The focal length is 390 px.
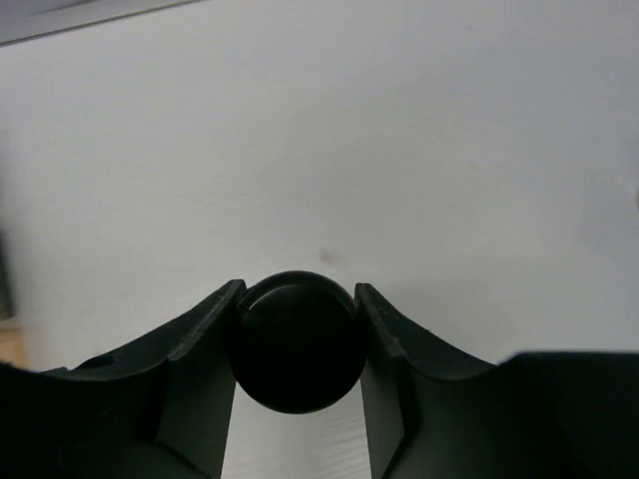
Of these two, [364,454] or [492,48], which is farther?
[492,48]

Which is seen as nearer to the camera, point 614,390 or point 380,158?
point 614,390

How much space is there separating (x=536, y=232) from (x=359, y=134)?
159 mm

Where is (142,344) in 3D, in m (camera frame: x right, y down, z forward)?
(-0.038, 0.022, 0.086)

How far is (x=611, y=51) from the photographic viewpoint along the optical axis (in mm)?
330

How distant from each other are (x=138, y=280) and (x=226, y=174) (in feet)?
0.35

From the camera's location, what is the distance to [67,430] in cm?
5.0

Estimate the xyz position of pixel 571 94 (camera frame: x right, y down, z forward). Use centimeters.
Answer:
(21.5, -12.7, 32.4)

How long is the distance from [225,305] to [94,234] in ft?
0.80

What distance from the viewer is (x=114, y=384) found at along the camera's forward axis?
54mm

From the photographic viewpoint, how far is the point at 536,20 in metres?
0.34

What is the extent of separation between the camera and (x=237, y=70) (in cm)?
33.2

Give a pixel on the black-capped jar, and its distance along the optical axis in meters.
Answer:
[297, 349], 0.116 meters

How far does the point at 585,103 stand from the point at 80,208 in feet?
1.39

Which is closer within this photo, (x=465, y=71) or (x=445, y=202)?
(x=445, y=202)

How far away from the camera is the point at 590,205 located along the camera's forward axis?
0.31m

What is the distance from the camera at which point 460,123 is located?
1.050 ft

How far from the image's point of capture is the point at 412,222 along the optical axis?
1.002ft
